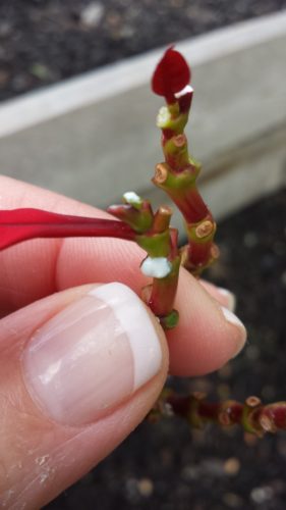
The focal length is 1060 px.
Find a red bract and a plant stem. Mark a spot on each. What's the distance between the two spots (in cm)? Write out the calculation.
Red bract: pixel (170, 75), depth ≈ 12.8 cm
Plant stem: pixel (185, 188), depth ≈ 13.7 cm
Gap across the image ≈ 1.3 cm
Depth gap = 13.7 - 12.8 = 0.9 cm
Straight-line distance = √(gap across the image² + depth gap²) = √(1.3² + 0.9²) = 1.6 cm
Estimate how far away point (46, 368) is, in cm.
16.1
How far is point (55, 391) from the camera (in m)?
0.16
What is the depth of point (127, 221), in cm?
13.4
